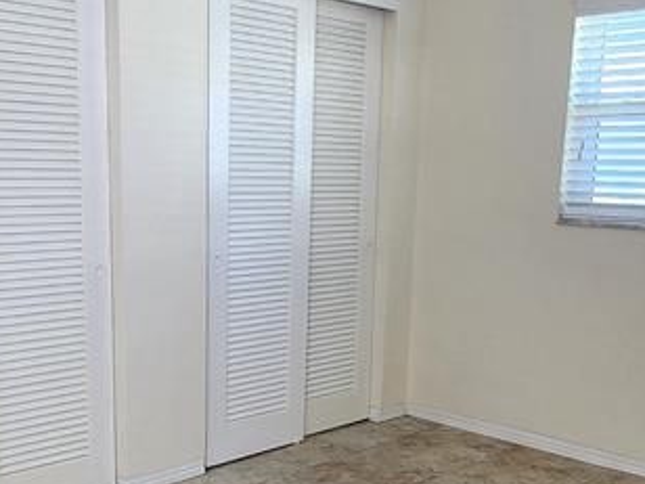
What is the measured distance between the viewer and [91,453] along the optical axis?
321cm

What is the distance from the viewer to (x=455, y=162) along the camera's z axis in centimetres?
443

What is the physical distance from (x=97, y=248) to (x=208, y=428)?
95 centimetres

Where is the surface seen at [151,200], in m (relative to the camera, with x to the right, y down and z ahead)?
(-0.67, -0.14, 3.31)

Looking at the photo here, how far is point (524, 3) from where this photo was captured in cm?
417

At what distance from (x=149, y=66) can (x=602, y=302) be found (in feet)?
7.20

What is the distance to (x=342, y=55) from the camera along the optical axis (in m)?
4.18

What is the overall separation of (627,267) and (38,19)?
2585 mm

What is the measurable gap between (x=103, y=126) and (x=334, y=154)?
1.30 metres

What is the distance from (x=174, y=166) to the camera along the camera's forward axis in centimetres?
338

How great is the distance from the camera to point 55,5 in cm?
303

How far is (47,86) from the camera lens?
3009mm

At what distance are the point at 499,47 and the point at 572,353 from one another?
1.46m

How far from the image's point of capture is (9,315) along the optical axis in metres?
2.92

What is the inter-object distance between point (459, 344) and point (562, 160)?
104cm

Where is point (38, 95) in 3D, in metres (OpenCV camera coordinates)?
(-0.99, -0.49, 2.98)

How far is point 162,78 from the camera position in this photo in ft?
10.9

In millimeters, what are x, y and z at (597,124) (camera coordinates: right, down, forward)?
(1164, -471, 3947)
